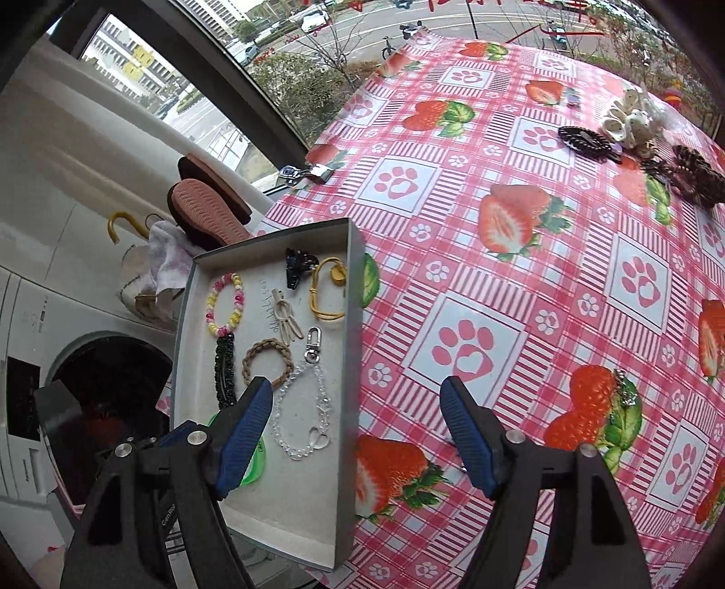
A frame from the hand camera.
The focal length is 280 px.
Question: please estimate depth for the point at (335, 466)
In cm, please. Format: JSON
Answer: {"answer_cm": 20.2}

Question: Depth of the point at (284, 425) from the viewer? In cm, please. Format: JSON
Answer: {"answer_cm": 22.8}

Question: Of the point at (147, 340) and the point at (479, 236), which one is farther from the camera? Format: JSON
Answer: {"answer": "point at (147, 340)"}

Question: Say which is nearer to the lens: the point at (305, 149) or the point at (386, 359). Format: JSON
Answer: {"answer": "point at (386, 359)"}

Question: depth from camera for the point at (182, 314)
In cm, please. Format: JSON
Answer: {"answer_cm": 28.3}

